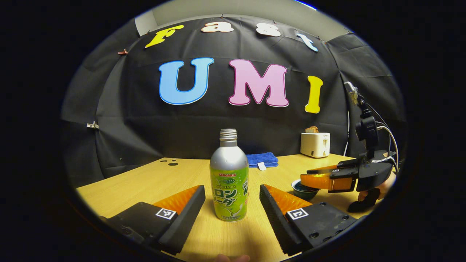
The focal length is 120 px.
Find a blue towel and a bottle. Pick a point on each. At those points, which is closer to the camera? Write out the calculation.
Blue towel: at (266, 157), depth ≈ 61.2 cm
Bottle: at (228, 159), depth ≈ 16.0 cm
Compare the depths: 16.0 < 61.2
Closer to the camera: bottle
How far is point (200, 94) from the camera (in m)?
0.541
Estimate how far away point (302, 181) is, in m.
0.215
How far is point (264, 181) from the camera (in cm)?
37.4
